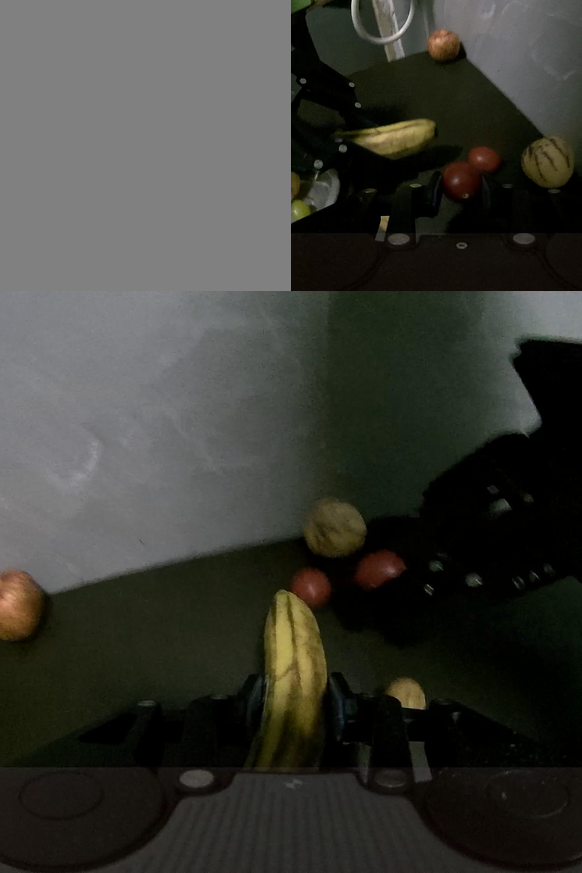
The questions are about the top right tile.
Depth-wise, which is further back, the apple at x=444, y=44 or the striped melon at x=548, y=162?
The apple.

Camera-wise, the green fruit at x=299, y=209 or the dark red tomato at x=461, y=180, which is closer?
The dark red tomato.

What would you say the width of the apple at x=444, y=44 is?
About 0.065 m.

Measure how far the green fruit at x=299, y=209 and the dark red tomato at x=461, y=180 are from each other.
About 0.197 m.

